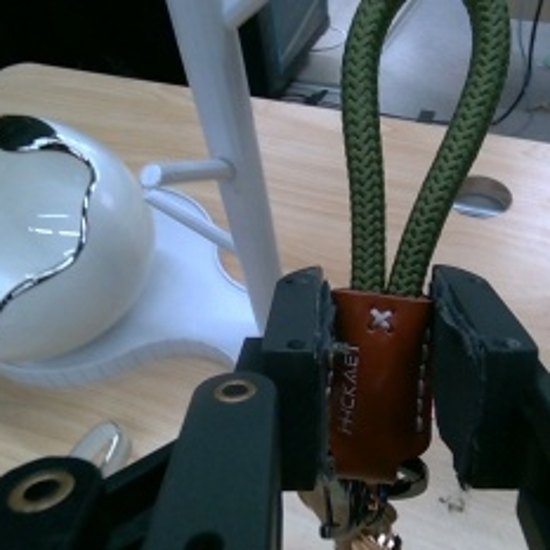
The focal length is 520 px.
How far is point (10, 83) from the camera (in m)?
0.55
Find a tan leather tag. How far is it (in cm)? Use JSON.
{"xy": [381, 383], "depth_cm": 9.9}
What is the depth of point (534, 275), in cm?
33.0
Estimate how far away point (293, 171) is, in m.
0.42
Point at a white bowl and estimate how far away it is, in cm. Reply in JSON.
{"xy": [15, 246], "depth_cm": 31.8}
